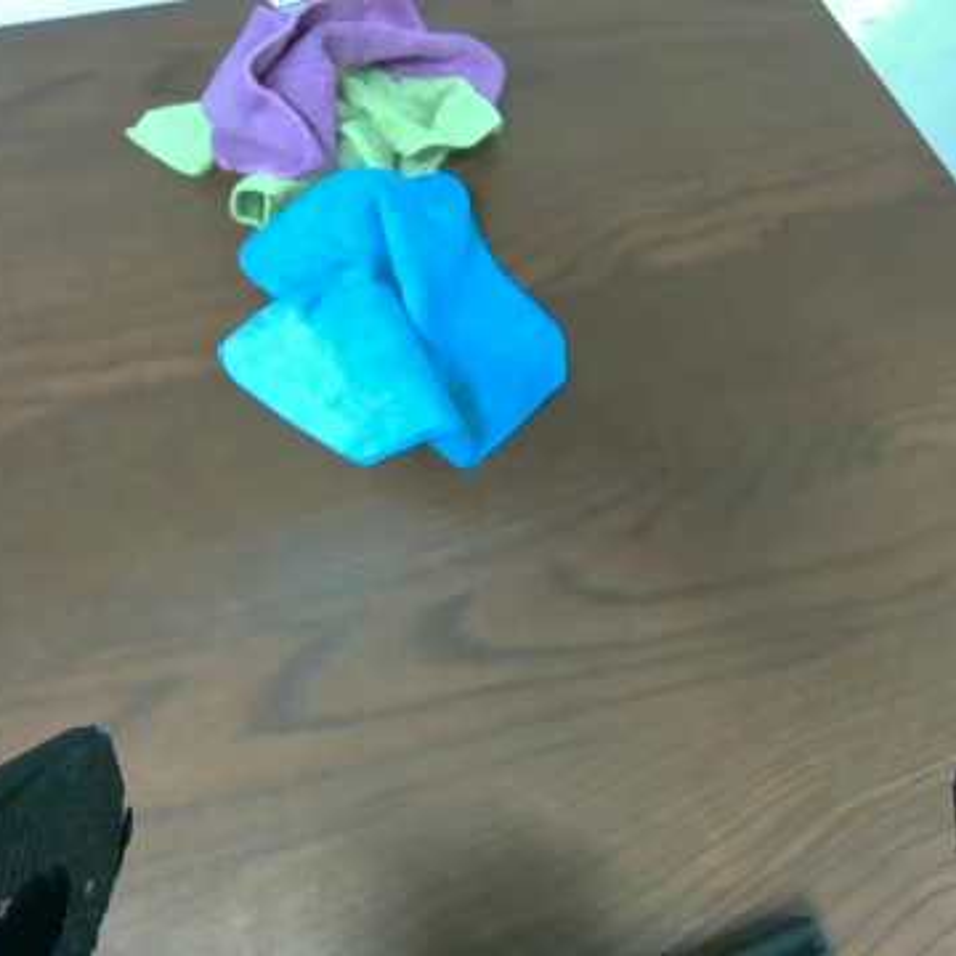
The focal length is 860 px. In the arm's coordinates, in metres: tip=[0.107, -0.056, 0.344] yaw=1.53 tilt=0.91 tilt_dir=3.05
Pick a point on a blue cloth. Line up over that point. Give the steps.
Blue cloth: pixel (402, 349)
Where the gripper would land: (475, 891)
Error right in the image ≈ -0.050 m
Error up in the image ≈ 0.268 m
Image right, in the arm's axes = (cos(yaw), sin(yaw)) = (cos(1.53), sin(1.53)) = (0.041, 0.999)
Image up, in the arm's axes = (-sin(yaw), cos(yaw)) = (-0.999, 0.041)
Move = error right * image right + error up * image up = -0.050 * (0.041, 0.999) + 0.268 * (-0.999, 0.041) = (-0.270, -0.039) m
Goal = tip + move = (0.107, -0.056) + (-0.270, -0.039) = (-0.163, -0.095) m
Distance to move = sqrt((-0.270)^2 + (-0.039)^2) = 0.273 m
Already lined up (within 0.02 m)? 0.273 >= 0.02, so no
